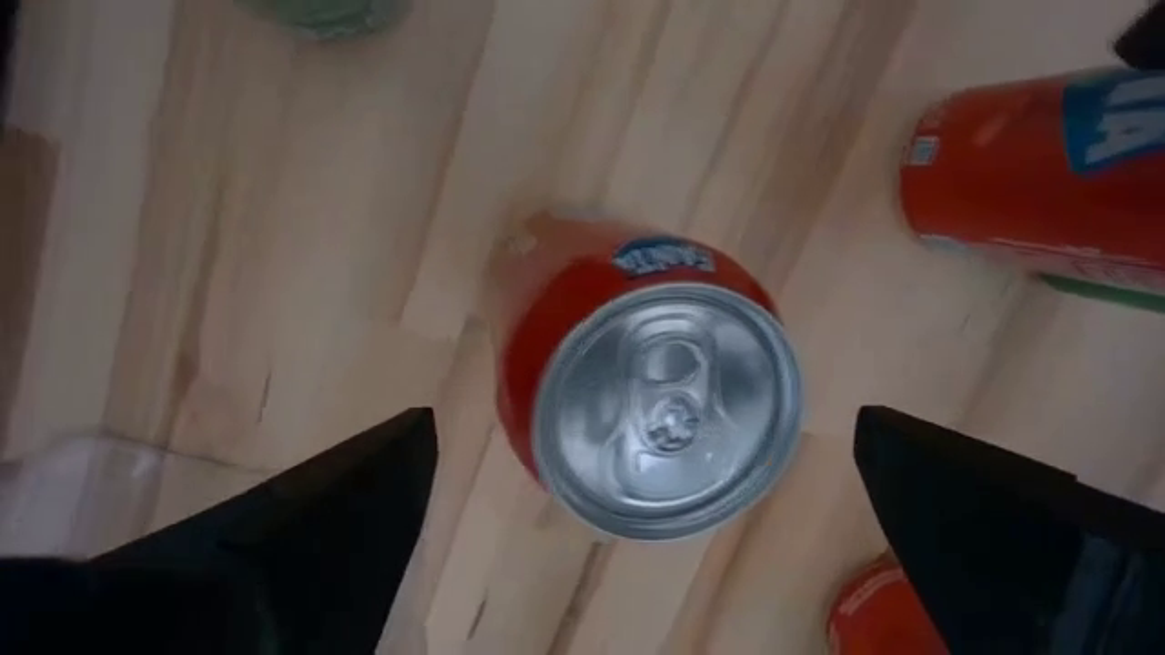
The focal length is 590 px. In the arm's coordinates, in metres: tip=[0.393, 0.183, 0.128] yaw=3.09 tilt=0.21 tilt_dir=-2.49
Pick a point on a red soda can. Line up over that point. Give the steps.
Red soda can: pixel (648, 379)
Going straight down, the gripper lands at: (637, 431)
Gap right in the picture ≈ 0.002 m
Gap up in the picture ≈ 0.010 m
Picture right, in the arm's axes = (cos(yaw), sin(yaw)) = (cos(3.09), sin(3.09)) = (-0.999, 0.052)
Picture up, in the arm's axes = (-sin(yaw), cos(yaw)) = (-0.052, -0.999)
Move = gap right · picture right + gap up · picture up = 0.002 · (-0.999, 0.052) + 0.010 · (-0.052, -0.999) = (-0.003, -0.010) m
Target = tip + move = (0.393, 0.183) + (-0.003, -0.010) = (0.390, 0.173) m
Distance to move = √((-0.003)² + (-0.010)²) = 0.010 m
Lined up to begin with (within 0.02 m)? 0.010 < 0.02, so yes
